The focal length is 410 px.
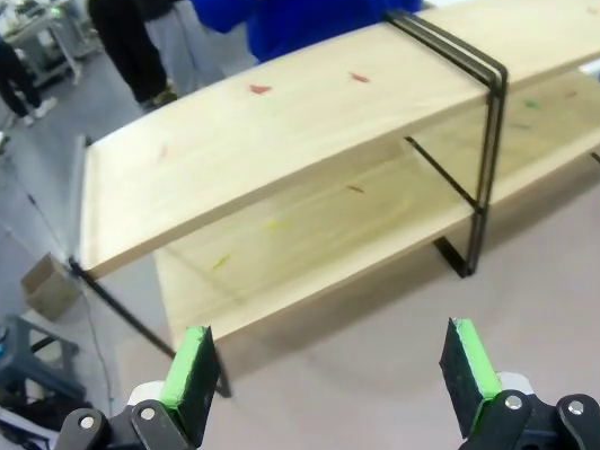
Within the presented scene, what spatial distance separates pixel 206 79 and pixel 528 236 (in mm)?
2284

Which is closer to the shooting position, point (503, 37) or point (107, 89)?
point (503, 37)

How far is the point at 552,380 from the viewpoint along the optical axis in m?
0.46

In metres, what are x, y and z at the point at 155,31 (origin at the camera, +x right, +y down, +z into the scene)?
(-0.872, -1.143, 2.145)

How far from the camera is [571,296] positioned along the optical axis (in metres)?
0.53

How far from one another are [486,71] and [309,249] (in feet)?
0.94

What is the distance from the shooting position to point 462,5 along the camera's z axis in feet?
1.49

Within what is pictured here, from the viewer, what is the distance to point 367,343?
1.872 ft

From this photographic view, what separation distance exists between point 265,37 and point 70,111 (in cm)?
306.6

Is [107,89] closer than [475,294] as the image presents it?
No

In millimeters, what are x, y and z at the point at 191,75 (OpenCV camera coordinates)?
(-691, -937, 2400)

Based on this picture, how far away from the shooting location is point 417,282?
0.61 m

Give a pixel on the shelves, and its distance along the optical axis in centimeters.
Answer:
[333,105], 36.9 centimeters

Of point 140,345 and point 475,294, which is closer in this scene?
point 475,294

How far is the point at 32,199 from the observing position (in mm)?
2387

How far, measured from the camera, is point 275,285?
47.8 centimetres

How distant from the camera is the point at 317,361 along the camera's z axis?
571mm

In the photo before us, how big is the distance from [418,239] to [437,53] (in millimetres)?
215
